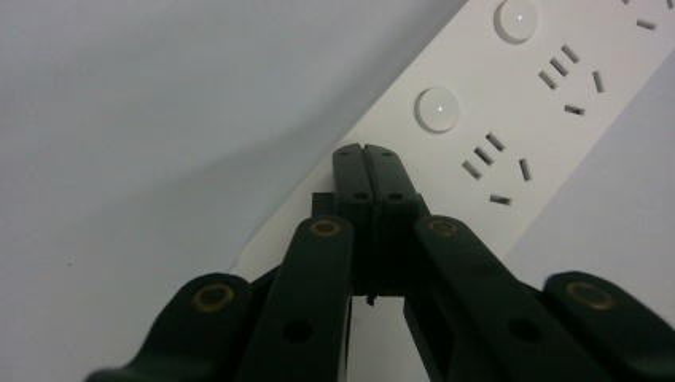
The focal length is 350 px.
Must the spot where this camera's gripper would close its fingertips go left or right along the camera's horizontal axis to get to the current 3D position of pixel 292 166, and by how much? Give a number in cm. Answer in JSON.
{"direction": "left", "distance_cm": 2.8}

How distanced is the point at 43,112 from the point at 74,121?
0.036ft

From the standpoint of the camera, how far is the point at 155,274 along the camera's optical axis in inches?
5.16

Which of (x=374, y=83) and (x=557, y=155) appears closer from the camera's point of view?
(x=557, y=155)

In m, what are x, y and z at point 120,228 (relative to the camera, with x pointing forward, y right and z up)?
(0.130, -0.082, -0.014)

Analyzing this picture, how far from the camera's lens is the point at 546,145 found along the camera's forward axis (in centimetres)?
12.0

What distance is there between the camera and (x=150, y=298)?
0.131 meters

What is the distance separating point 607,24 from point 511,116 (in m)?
0.050

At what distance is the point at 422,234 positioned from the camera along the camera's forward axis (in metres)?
0.075

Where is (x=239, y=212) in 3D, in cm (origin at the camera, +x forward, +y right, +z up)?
(13.5, -3.8, -0.8)

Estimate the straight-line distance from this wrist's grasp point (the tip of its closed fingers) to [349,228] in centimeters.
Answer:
3.7

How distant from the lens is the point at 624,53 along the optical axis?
124 millimetres

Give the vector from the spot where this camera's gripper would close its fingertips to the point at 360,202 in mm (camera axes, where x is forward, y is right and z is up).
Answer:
(-31, -5, -1)

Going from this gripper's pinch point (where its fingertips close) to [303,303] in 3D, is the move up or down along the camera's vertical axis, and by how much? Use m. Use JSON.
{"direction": "down", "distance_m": 0.016}

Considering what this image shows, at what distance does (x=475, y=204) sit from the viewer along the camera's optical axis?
4.60 inches

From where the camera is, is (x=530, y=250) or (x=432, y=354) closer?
(x=432, y=354)

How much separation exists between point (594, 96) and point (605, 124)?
1.1 cm

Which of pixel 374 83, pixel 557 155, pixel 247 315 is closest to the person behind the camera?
pixel 247 315

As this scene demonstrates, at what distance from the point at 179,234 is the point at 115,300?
1.32 inches

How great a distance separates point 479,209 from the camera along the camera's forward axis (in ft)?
0.384

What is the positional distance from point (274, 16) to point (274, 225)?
8.6 cm

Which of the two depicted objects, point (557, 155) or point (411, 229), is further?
point (557, 155)

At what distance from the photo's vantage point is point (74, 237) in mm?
128

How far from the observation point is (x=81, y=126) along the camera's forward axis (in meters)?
0.128

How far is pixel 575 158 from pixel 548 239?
1.84 inches

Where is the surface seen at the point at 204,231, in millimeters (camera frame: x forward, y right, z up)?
(134, -52, -16)

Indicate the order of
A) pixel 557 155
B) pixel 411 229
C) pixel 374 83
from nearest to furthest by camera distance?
pixel 411 229 → pixel 557 155 → pixel 374 83
